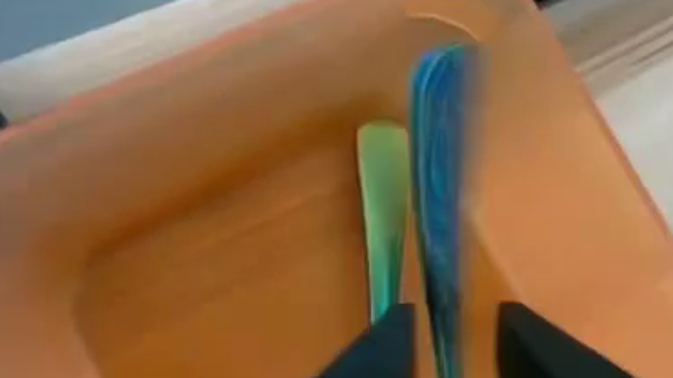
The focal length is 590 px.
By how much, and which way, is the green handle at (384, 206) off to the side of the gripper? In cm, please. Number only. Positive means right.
-1.7
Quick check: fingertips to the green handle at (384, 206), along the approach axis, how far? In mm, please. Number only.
51
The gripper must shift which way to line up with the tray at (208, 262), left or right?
left
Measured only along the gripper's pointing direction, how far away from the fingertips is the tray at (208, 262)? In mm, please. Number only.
50
